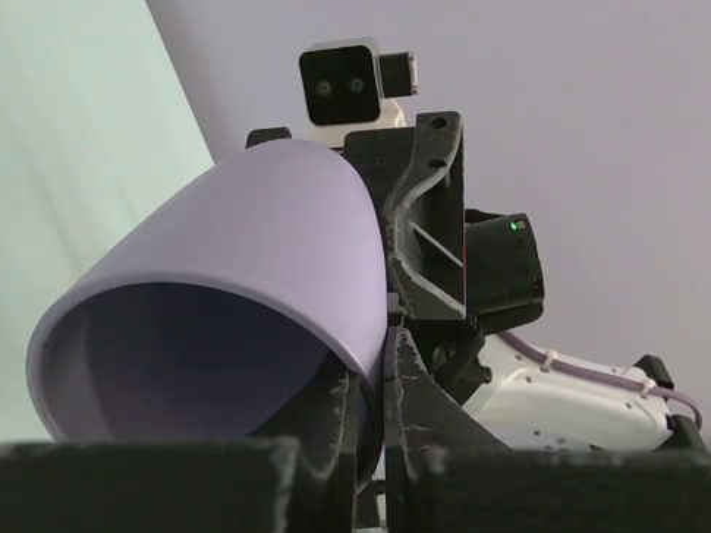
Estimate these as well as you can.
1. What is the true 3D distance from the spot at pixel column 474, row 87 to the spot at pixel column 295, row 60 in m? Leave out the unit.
0.240
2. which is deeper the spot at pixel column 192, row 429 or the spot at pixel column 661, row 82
spot at pixel column 661, row 82
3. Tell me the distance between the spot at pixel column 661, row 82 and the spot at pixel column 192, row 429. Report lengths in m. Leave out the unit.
0.724
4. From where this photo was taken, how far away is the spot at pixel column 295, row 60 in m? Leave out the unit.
0.772
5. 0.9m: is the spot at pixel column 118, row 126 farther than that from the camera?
No
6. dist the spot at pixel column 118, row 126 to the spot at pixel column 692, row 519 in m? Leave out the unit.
0.639
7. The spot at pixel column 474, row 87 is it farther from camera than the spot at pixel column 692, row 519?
Yes
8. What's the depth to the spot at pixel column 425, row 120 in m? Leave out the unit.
0.274
